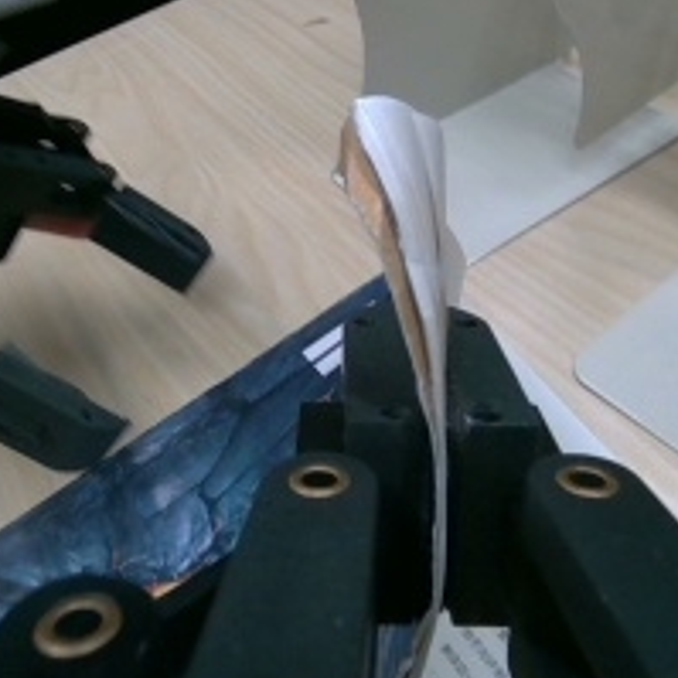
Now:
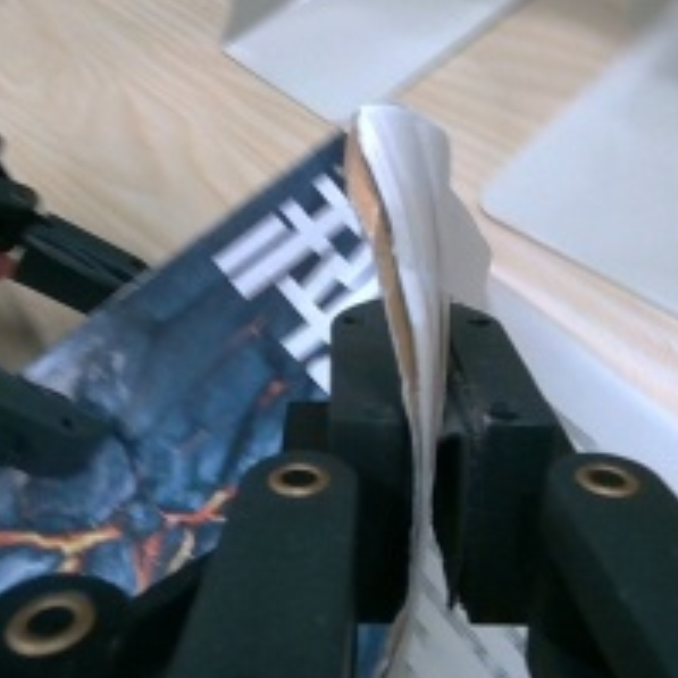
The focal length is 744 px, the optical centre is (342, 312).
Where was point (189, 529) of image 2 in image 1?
hidden
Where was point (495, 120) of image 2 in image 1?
[589, 291]
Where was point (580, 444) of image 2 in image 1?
hidden
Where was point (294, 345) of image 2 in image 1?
hidden
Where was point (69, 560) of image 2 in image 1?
hidden
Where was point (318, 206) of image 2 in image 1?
hidden
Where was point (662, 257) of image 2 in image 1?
out of view
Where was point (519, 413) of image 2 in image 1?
on the gripper
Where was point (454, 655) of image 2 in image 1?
out of view
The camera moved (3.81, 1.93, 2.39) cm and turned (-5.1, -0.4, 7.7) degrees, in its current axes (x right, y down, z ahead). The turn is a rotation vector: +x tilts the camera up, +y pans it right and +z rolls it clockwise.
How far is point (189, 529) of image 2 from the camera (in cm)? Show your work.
Same point in image 1: hidden, so can't triangulate
Depth ≈ 18.1 cm
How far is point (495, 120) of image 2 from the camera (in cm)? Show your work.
Same point in image 1: (589, 291)
Lens distortion: small
With the camera's turn undone = (589, 291) rotated by (5.1, 0.4, -7.7) degrees = (587, 191)
Shift in x = 587 - 495 = 92 px
Pixels from centre = 587 - 342 = 245 px
Depth = (focal length × move right - pixels from centre × move ahead) / shift = (744 × 3.81 - 245 × 2.39) / 92 = (2834.64 - 585.55) / 92 = 2249.09 / 92 = 24.4 cm
